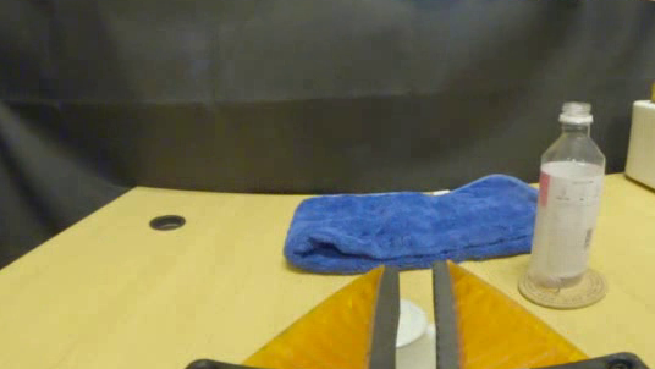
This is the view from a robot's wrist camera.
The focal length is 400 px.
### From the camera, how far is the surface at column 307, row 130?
66.3 cm.

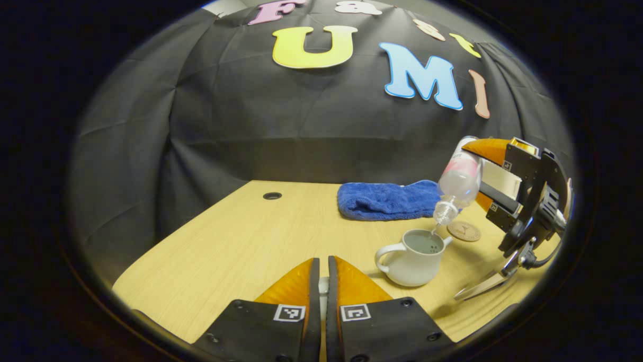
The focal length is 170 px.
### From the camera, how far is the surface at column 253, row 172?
64.7 cm.

